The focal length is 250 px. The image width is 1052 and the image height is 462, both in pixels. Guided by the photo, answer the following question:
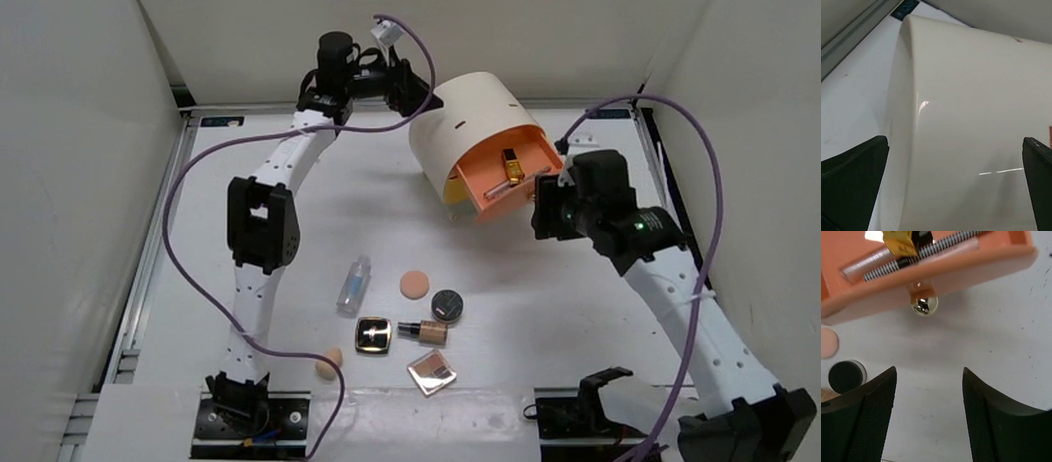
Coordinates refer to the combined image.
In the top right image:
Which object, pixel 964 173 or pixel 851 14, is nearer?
pixel 964 173

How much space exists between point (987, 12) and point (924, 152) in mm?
644

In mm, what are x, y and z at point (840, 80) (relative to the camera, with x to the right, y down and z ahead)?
(-165, -61, 444)

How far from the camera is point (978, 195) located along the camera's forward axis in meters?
0.167

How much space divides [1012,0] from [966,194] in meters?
0.628

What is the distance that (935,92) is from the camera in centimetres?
16.5

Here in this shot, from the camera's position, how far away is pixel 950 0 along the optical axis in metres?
0.706

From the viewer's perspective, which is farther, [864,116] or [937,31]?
[864,116]

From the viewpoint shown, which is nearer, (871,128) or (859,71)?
(871,128)

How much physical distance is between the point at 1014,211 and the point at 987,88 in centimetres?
9.3

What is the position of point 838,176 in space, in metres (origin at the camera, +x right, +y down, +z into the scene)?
(-0.037, 0.023, 0.098)

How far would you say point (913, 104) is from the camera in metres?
0.161

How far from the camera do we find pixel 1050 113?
188 millimetres

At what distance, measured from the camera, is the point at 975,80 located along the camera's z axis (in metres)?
0.178

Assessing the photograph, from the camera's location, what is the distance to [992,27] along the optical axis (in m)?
0.719

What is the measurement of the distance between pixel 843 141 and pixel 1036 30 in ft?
1.928

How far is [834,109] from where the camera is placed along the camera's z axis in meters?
0.410
